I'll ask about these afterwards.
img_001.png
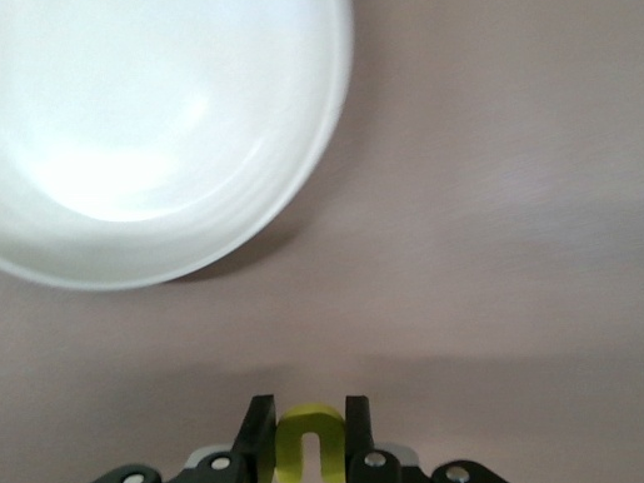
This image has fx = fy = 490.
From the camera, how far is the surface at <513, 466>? Somewhere near 21.4 centimeters.
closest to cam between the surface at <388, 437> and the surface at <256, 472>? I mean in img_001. The surface at <256, 472>, I think.
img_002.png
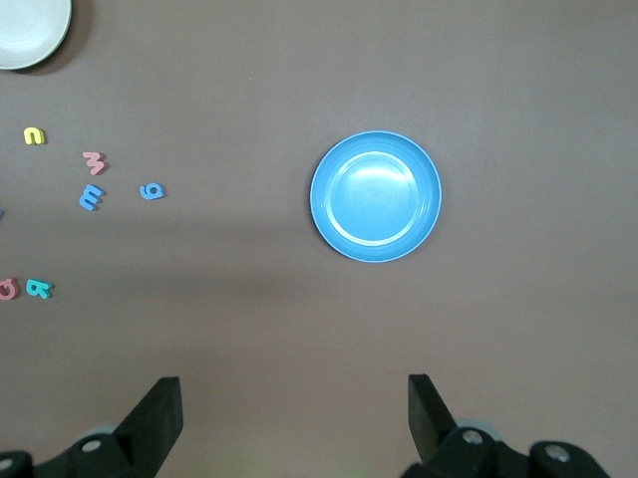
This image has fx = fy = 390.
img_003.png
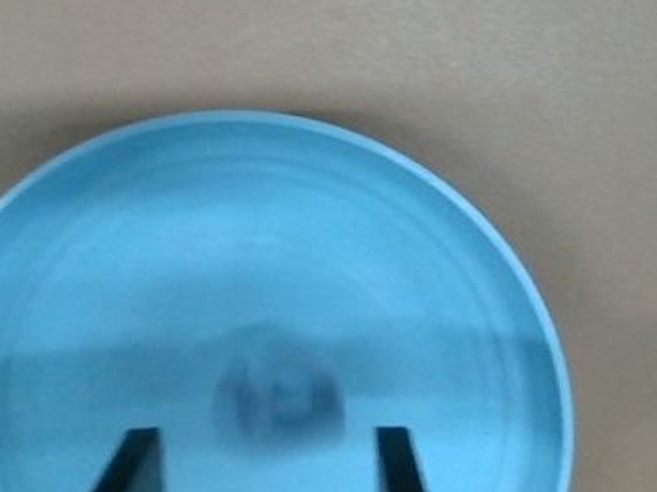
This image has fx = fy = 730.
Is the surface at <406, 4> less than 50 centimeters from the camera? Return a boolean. true
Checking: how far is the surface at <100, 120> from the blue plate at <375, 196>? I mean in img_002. They're about 43.4 centimeters apart.
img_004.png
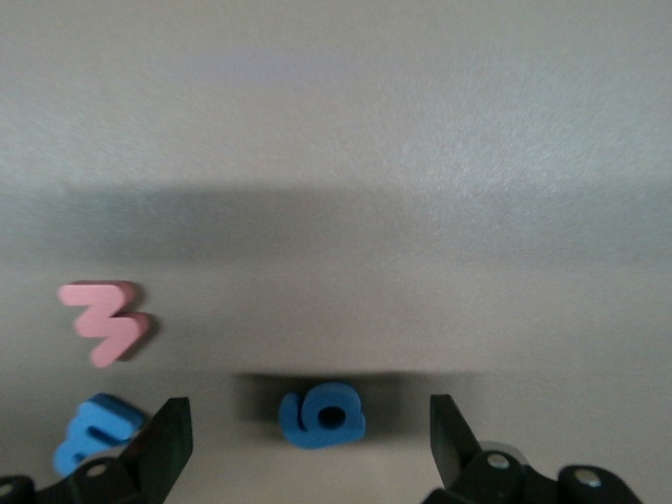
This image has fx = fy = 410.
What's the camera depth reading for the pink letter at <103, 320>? Somewhere near 15.9 centimeters.
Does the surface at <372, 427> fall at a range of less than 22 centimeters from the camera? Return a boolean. true
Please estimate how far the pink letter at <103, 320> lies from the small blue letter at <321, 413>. I get 9.5 centimeters.
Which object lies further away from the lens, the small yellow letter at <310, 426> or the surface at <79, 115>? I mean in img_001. the surface at <79, 115>
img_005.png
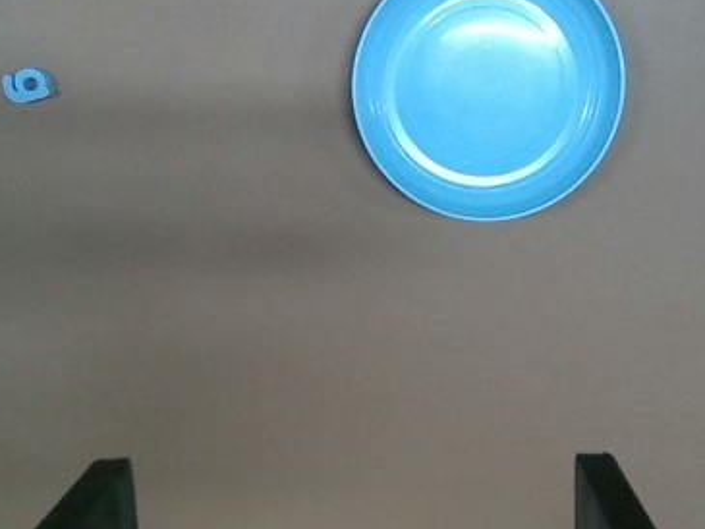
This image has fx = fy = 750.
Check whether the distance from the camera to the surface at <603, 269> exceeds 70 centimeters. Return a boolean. false
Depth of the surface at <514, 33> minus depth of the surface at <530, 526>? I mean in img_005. -13.2 centimeters, approximately.
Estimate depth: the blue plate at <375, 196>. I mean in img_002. 59.7 centimeters or so.
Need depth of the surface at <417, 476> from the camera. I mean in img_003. 13.9 centimeters.
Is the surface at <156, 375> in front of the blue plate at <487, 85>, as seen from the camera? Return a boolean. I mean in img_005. false
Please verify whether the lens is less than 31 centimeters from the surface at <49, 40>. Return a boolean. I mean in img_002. false
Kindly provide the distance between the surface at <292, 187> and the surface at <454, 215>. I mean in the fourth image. Best guess: 6.3 centimeters.
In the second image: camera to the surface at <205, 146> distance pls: Somewhere near 58.8 centimeters.
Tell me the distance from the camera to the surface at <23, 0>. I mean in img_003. Roughly 21.3 centimeters.
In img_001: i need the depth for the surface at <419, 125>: Roughly 21.6 centimeters.
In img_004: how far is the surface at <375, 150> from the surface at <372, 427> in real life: Straight line: 11.4 centimeters.
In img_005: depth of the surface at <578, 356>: About 61.0 centimeters from the camera.
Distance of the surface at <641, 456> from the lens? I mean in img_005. The depth is 63.4 centimeters.
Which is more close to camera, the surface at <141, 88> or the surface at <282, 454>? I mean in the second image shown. The surface at <141, 88> is closer.
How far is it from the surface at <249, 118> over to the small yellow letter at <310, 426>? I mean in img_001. ~13.1 centimeters
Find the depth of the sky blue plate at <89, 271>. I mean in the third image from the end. Approximately 22.4 centimeters.
